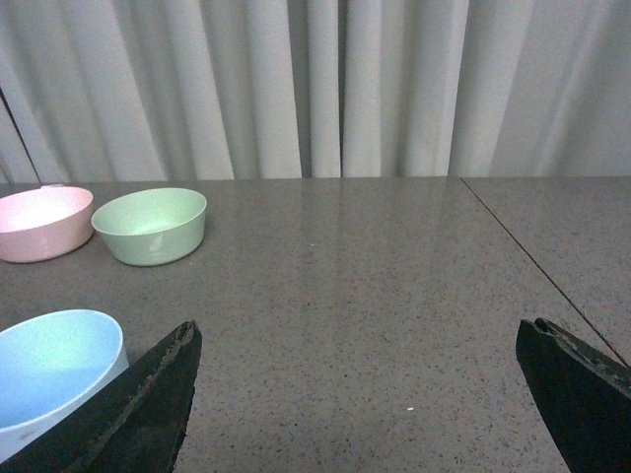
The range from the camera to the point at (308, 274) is 393 mm.
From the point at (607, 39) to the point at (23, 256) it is 801 mm.
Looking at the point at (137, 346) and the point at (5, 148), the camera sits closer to the point at (137, 346).
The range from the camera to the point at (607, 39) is 560 mm.
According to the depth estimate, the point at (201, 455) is 231 mm from the camera.
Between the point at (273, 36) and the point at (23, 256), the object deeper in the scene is the point at (273, 36).
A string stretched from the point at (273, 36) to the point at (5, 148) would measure 449 mm.
